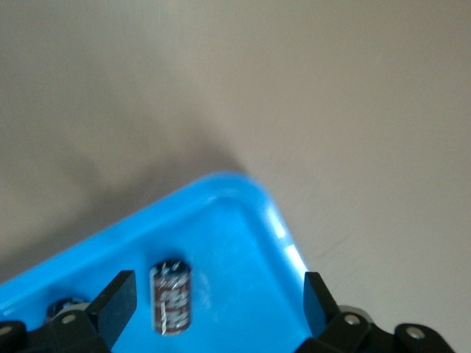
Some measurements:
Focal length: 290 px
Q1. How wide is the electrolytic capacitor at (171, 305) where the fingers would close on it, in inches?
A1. 1.0

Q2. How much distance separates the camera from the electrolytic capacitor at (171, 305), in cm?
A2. 19.4

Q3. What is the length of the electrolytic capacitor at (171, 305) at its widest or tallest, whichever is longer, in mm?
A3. 53

